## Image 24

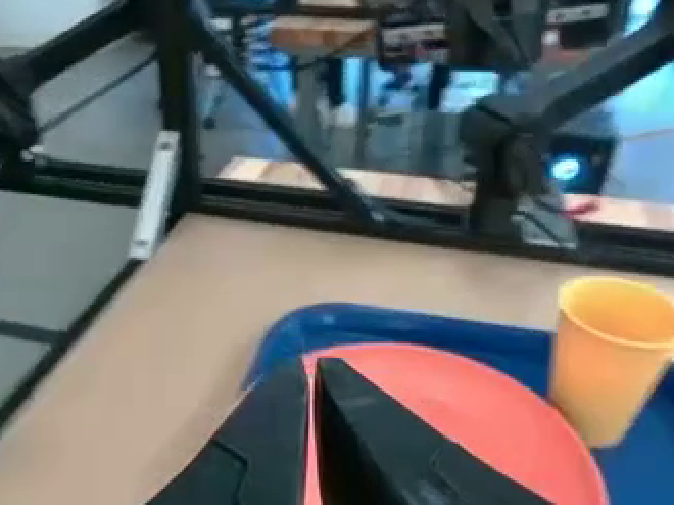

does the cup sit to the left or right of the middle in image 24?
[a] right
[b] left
a
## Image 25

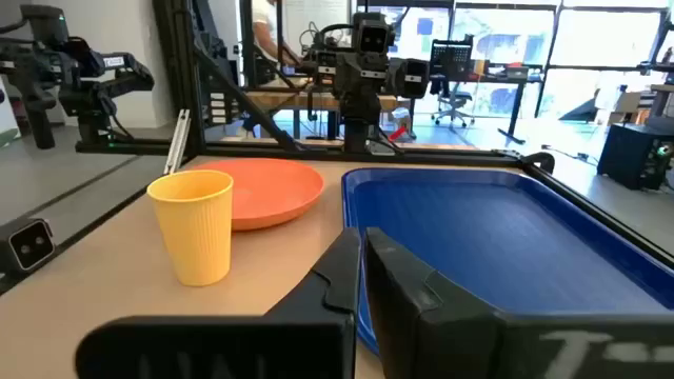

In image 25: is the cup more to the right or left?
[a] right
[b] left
b
